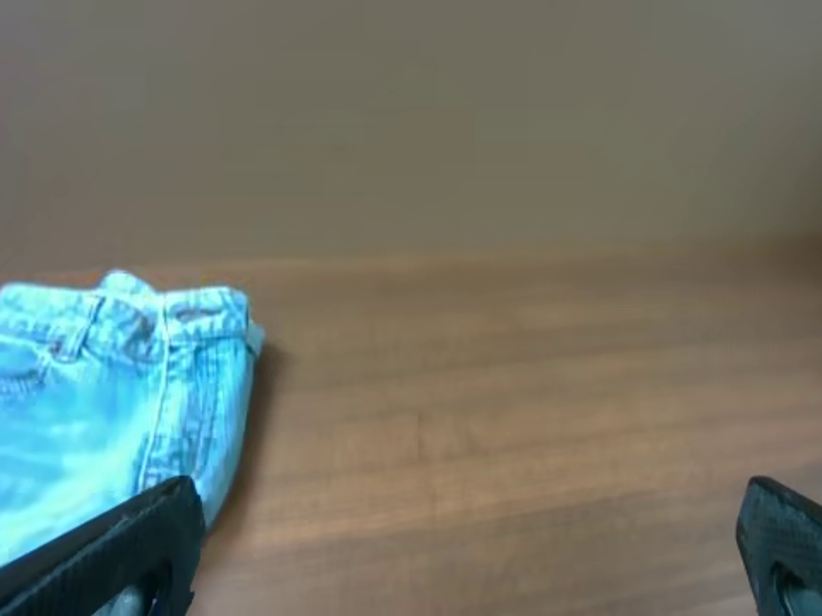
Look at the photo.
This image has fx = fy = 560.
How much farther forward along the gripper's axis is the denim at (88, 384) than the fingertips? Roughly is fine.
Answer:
Looks like 23 centimeters.
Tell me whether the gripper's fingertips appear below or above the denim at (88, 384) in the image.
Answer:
The gripper's fingertips appear below the denim at (88, 384) in the image.
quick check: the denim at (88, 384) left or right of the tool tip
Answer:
For the denim at (88, 384), it's left.
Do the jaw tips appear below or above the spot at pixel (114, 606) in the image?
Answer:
The jaw tips appear above the spot at pixel (114, 606) in the image.
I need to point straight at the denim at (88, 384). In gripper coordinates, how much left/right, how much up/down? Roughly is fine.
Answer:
The gripper should go 25 centimeters to the left and 13 centimeters down.
